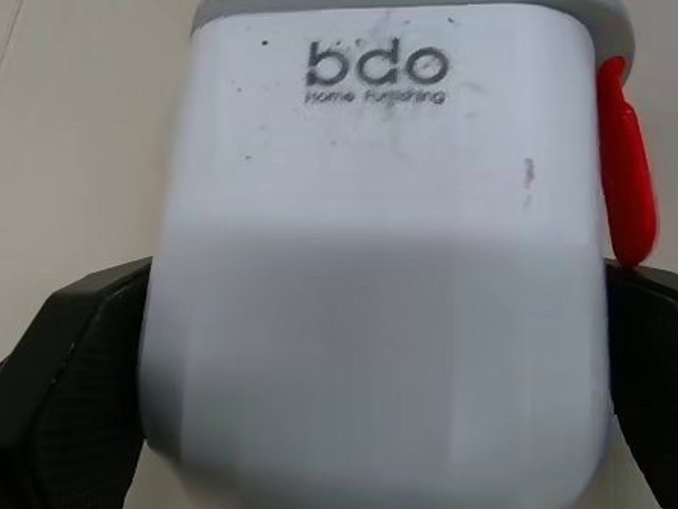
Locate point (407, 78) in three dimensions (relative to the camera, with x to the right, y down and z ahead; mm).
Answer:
(9, -23, 79)

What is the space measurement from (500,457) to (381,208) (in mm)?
32

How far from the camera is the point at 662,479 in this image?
0.077 metres

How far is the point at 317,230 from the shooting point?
0.075 metres

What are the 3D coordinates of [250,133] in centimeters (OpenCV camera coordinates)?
(-1.2, -1.6, 8.0)

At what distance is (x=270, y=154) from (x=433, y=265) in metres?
0.026

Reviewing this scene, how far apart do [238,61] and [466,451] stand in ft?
0.196

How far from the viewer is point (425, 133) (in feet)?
0.253

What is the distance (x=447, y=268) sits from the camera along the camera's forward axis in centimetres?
7.2

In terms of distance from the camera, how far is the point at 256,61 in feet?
0.276

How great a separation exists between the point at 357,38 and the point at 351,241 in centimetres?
2.9

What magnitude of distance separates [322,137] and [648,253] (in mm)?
50

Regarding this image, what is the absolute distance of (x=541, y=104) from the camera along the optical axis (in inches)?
3.04

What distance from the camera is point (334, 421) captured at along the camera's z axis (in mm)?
69

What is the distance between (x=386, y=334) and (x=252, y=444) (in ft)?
0.067

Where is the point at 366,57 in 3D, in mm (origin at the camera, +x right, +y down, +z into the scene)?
(4, -27, 81)

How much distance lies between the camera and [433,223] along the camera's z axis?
0.074m

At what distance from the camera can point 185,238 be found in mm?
77
